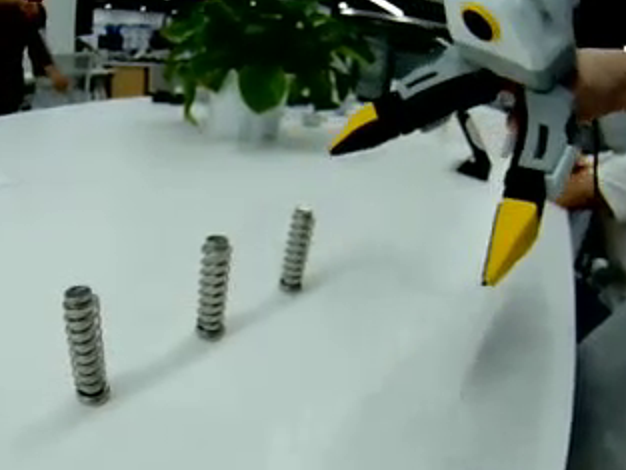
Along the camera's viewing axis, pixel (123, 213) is 0.371 m out.
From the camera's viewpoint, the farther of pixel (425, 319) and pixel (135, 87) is pixel (135, 87).
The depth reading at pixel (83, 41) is 4.738 m.
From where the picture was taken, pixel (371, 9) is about 5.617 m away.
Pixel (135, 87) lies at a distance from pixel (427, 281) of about 4.115 m.
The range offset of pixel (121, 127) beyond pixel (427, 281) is 0.381 m.
